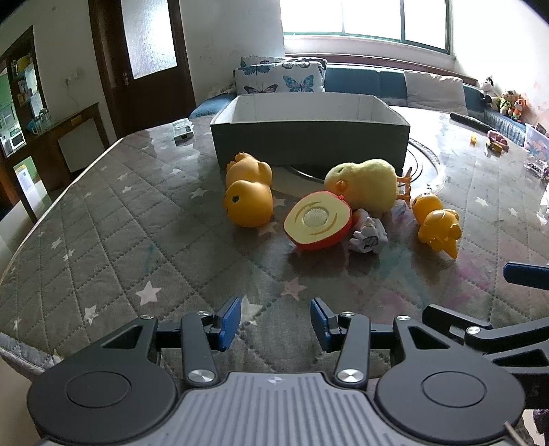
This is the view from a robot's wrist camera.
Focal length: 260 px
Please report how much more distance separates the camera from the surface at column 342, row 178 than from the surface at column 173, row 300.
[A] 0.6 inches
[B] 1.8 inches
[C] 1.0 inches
[B]
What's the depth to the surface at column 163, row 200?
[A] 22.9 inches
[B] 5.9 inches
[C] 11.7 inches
[C]
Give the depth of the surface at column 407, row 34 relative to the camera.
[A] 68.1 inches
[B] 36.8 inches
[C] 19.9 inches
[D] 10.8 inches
[A]
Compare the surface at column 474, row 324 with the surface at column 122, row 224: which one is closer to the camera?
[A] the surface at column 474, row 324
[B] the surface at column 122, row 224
[A]
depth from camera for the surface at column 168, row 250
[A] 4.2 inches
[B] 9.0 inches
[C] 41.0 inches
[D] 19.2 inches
[B]
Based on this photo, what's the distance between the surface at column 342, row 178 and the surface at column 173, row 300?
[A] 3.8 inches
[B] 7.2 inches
[B]
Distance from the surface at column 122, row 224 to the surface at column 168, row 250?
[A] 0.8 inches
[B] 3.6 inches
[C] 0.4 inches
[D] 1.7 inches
[B]
